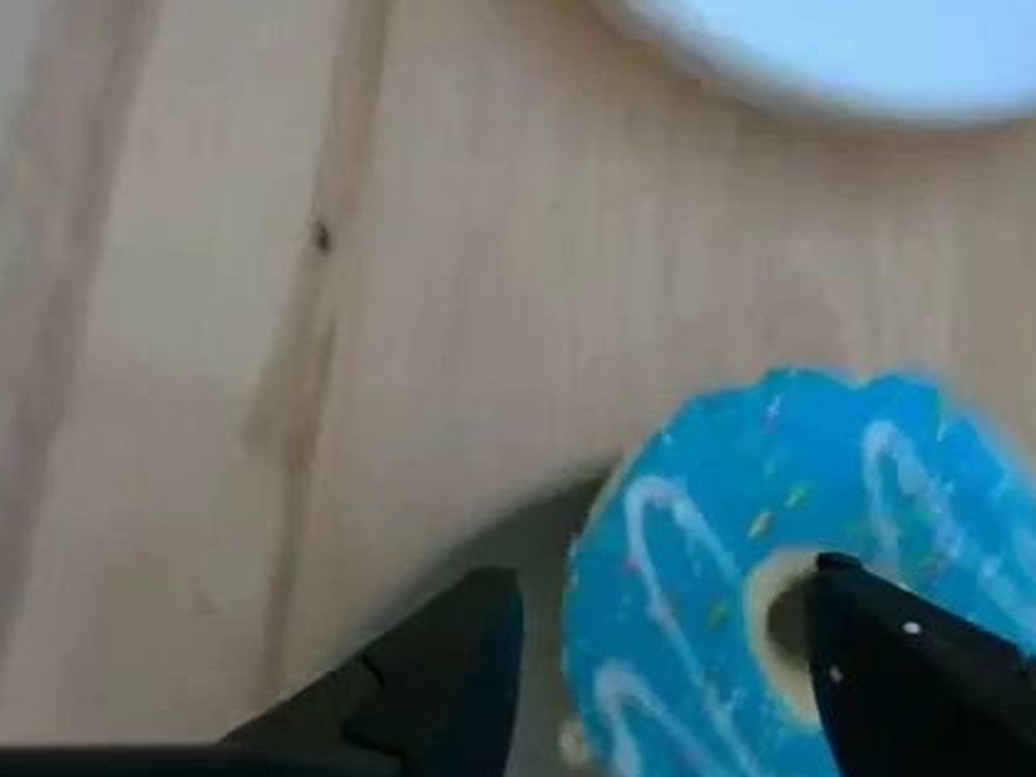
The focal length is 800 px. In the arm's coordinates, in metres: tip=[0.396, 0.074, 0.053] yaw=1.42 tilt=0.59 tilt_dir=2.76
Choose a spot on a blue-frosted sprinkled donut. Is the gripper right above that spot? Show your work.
Blue-frosted sprinkled donut: at (810, 464)
Spot straight below the gripper: (653, 585)
Gap right in the picture ~ 0.023 m
Gap up in the picture ~ 0.017 m
Picture right, in the arm's axes = (cos(yaw), sin(yaw)) = (cos(1.42), sin(1.42)) = (0.150, 0.989)
Picture up, in the arm's axes = (-sin(yaw), cos(yaw)) = (-0.989, 0.150)
Move = gap right * picture right + gap up * picture up = 0.023 * (0.150, 0.989) + 0.017 * (-0.989, 0.150) = (-0.013, 0.025) m
Goal = tip + move = (0.396, 0.074) + (-0.013, 0.025) = (0.383, 0.099) m
Length of the move = sqrt((-0.013)**2 + 0.025**2) = 0.028 m
Lined up (within 0.02 m)? 0.028 >= 0.02, so no
